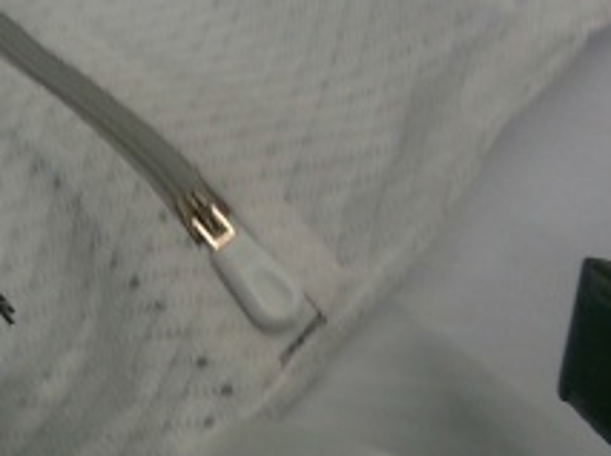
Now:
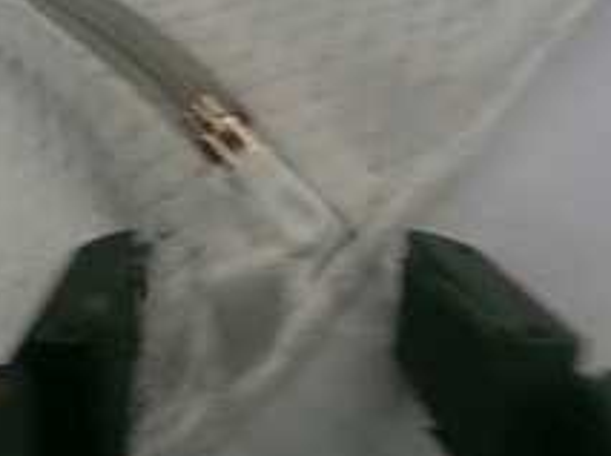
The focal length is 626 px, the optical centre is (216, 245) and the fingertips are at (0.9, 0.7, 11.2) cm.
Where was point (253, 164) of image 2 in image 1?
[233, 247]
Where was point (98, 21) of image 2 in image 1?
[104, 118]
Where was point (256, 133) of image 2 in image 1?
[236, 221]
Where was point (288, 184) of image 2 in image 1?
[264, 266]
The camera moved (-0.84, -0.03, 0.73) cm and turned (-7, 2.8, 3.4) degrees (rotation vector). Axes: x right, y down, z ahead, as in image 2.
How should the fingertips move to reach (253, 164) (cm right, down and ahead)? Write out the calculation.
In image 1: (233, 247)
Lens distortion: small
With the camera's turn undone = (233, 247) rotated by (7, -2.8, -3.4) degrees = (200, 170)
Parallax in x = 200 − 253 = -53 px
Pixels from centre = 200 − 216 = -16 px
Depth = (focal length × move right − pixels from centre × move ahead) ÷ parallax = (626 × (-0.84) − (-16) × 0.73) ÷ (-53) = (-525.84 − (-11.68)) ÷ (-53) = -514.16 ÷ (-53) = 9.7 cm
Right of the camera = (x − centre x) × depth ÷ focal length = (253 − 216) × 9.7 ÷ 626 = 0.6 cm
Down from the camera = (y − centre y) × depth ÷ focal length = (164 − 245) × 9.7 ÷ 626 = -1.3 cm
From the fingertips = (right, down, depth) − fingertips = (0.6, -1.3, 9.7) − (0.9, 0.7, 11.2) = (-0.3, -2.0, -1.5) cm
Between the fingers? no
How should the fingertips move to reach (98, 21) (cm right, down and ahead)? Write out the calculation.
In image 1: (104, 118)
Lens distortion: small
With the camera's turn undone = (104, 118) rotated by (7, -2.8, -3.4) degrees = (58, 42)
Parallax in x = 58 − 98 = -40 px
Pixels from centre = 58 − 216 = -158 px
Depth = (focal length × move right − pixels from centre × move ahead) ÷ parallax = (626 × (-0.84) − (-158) × 0.73) ÷ (-40) = (-525.84 − (-115.34)) ÷ (-40) = -410.5 ÷ (-40) = 10.3 cm
Right of the camera = (x − centre x) × depth ÷ focal length = (98 − 216) × 10.3 ÷ 626 = -1.9 cm
Down from the camera = (y − centre y) × depth ÷ focal length = (21 − 245) × 10.3 ÷ 626 = -3.7 cm
From the fingertips = (right, down, depth) − fingertips = (-1.9, -3.7, 10.3) − (0.9, 0.7, 11.2) = (-2.8, -4.4, -0.9) cm
Between the fingers? no
